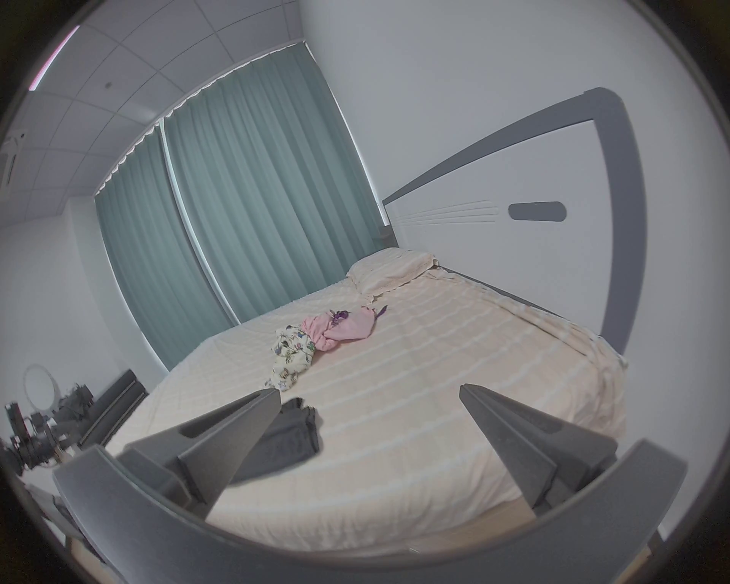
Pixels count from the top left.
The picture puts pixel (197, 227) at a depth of 1.53 m.
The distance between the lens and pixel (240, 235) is 1.64 m.
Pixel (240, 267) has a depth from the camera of 1.73 m.
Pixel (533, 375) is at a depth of 0.29 m.
